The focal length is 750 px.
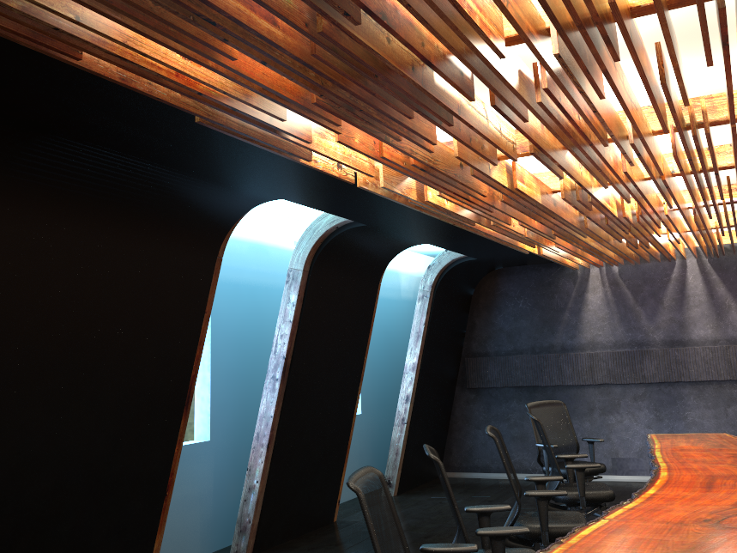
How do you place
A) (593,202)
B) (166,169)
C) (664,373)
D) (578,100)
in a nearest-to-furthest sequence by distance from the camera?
(578,100) → (166,169) → (593,202) → (664,373)

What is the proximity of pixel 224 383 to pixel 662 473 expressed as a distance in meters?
4.37

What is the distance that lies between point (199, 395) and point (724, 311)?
22.8 feet

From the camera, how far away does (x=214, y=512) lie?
7852mm

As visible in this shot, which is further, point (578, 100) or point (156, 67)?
point (578, 100)

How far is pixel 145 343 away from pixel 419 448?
19.9 feet

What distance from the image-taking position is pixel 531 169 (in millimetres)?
7519

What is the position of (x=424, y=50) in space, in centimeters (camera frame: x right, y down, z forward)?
(22, -91, 294)

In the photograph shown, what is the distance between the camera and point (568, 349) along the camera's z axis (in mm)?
11109

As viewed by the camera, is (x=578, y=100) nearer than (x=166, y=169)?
Yes

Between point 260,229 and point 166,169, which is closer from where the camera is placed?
point 166,169

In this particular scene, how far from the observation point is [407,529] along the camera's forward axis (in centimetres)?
836

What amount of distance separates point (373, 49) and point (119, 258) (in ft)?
10.2

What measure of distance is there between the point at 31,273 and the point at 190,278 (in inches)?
57.5

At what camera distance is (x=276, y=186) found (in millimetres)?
5540

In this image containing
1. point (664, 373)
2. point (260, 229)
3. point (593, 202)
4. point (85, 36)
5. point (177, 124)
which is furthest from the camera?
point (664, 373)

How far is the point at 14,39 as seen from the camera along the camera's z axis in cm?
261

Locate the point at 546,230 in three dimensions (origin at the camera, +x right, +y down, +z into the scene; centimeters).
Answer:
(178, -46, 754)

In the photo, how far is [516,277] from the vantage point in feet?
37.8

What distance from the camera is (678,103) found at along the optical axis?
4.10 metres

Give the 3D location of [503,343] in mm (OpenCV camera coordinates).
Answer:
(2037, 989, 11553)

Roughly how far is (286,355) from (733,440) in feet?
14.9

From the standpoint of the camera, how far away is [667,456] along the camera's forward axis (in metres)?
6.81
